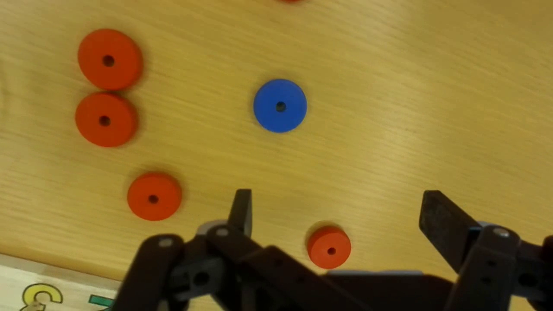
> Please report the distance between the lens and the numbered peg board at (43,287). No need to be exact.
24 centimetres
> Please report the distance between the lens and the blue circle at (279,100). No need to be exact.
22 centimetres
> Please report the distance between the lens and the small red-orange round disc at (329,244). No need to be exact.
26 centimetres
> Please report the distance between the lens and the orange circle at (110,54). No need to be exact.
20 centimetres
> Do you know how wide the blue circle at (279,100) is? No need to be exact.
4 centimetres
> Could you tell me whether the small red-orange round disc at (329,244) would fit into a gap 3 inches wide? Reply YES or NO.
YES
